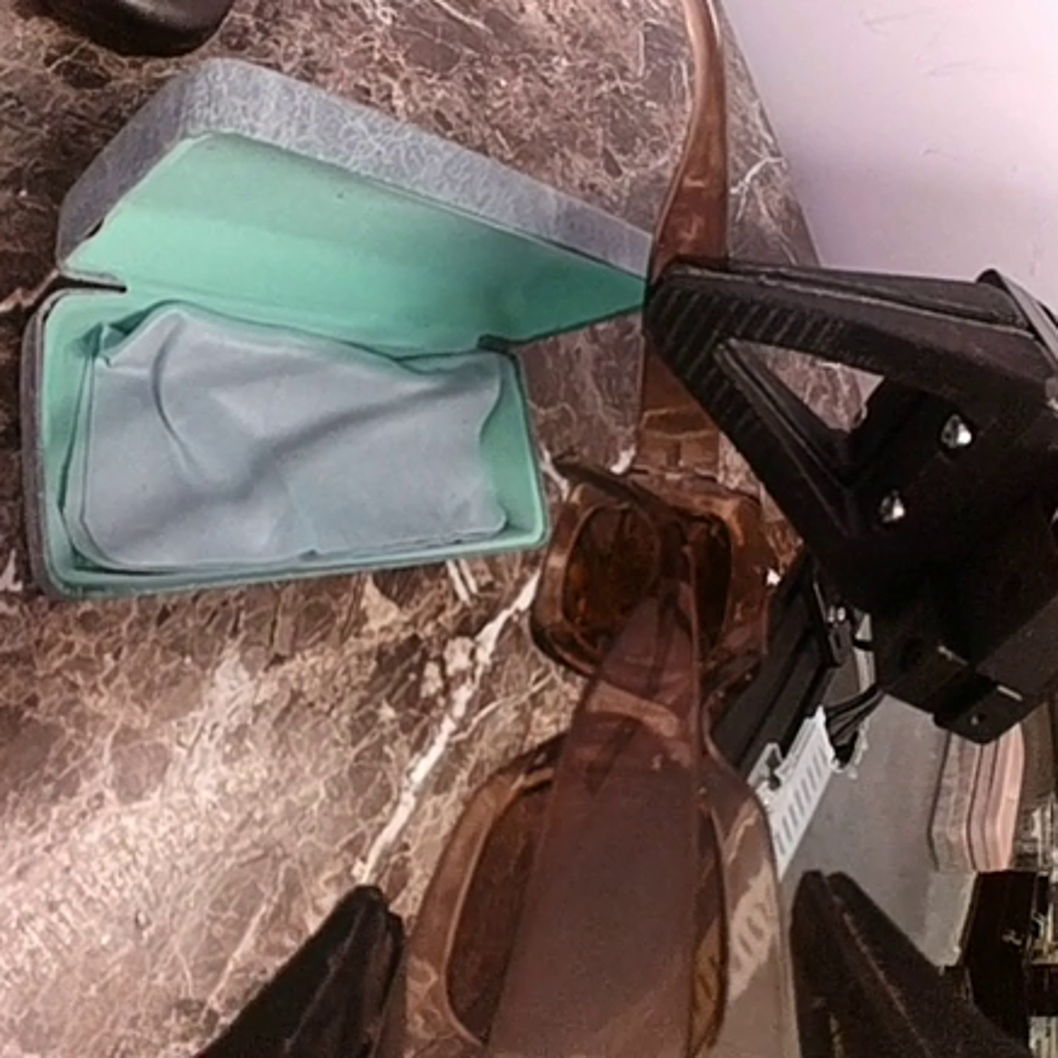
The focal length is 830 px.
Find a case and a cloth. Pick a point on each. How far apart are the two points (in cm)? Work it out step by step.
Case: at (262, 199), depth ~ 14.3 cm
Cloth: at (248, 446), depth ~ 19.5 cm
Offset across the image ~ 5.0 cm
Depth offset = 19.5 - 14.3 = 5.2 cm
Straight-line distance = sqrt(offset across the image**2 + depth offset**2) = sqrt(5.0**2 + 5.2**2) = 7.2 cm
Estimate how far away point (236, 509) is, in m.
0.187
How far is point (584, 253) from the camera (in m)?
0.195
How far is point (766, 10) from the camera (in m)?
0.640
